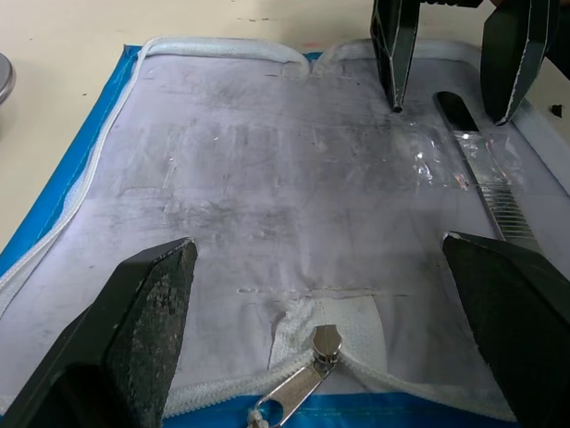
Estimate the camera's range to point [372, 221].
4.5 inches
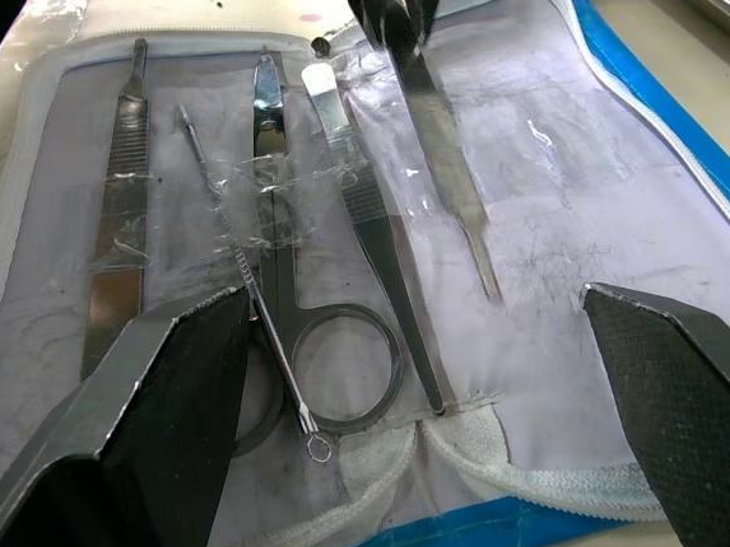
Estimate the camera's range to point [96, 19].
8.5 inches
